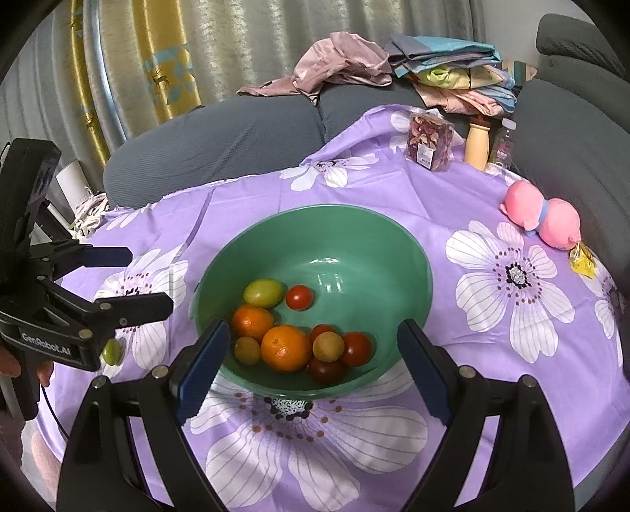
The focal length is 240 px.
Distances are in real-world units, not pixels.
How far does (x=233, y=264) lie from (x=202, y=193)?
36.9 centimetres

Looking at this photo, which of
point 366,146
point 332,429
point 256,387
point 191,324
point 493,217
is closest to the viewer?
point 256,387

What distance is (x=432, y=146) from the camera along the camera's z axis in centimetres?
43.5

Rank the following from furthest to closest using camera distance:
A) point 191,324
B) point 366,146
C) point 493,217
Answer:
point 366,146
point 493,217
point 191,324

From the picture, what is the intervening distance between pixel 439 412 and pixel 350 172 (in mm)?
440

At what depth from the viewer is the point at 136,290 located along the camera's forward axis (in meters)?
0.289

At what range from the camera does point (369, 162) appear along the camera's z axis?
1.655 feet

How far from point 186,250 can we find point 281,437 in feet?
1.008

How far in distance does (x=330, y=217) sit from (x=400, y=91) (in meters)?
0.484

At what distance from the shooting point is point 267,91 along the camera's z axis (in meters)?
0.516

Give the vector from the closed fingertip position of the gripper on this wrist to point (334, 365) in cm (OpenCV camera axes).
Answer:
(1.4, 5.2, 5.5)

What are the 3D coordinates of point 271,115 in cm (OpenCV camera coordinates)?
(-11.5, -35.8, 52.5)

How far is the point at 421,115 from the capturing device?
0.430 m

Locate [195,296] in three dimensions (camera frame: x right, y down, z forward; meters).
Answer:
(-0.107, 0.035, 0.193)

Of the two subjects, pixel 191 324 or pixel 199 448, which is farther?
pixel 191 324

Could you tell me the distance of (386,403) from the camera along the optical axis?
0.169m

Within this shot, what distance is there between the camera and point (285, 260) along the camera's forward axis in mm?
287

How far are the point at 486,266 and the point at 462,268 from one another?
42 millimetres

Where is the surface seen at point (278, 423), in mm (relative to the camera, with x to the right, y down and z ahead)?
(-31, 132, 156)

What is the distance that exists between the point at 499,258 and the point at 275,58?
1.008 meters

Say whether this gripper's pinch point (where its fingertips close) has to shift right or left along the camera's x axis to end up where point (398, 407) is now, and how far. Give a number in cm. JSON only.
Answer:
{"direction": "right", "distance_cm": 6.7}

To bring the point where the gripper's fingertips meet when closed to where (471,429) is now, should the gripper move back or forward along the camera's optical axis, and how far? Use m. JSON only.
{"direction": "back", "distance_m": 0.087}

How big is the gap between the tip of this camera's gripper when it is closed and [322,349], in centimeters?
6.1

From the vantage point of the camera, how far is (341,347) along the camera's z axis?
0.587 ft

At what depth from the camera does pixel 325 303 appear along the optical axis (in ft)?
0.839

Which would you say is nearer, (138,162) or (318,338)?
(318,338)

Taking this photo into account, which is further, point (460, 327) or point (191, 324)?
point (191, 324)
